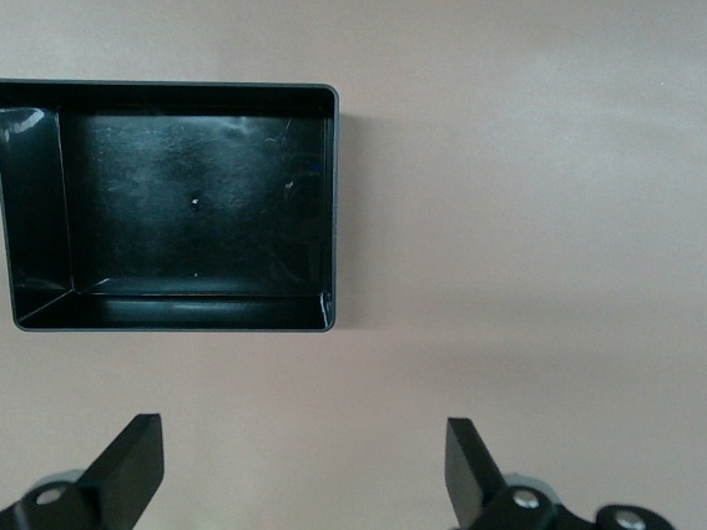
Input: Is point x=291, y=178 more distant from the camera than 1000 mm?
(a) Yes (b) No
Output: b
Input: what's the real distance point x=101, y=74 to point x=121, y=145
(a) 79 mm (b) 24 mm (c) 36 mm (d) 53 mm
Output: a
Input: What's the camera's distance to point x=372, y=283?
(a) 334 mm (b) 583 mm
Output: b
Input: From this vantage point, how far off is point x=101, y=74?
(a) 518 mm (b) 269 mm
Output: a
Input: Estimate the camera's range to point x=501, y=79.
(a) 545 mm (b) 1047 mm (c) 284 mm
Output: a
